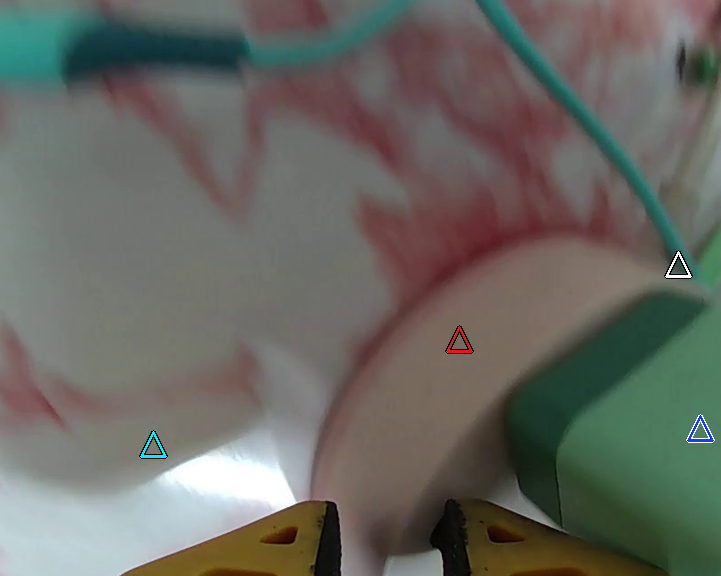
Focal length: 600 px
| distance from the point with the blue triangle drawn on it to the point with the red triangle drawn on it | 4.5 centimeters |
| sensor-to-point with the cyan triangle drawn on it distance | 9.8 centimeters |
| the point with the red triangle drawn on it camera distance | 10.1 centimeters |
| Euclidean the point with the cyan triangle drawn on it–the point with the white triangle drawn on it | 13.3 centimeters |
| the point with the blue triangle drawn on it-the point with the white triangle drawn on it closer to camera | The point with the blue triangle drawn on it |
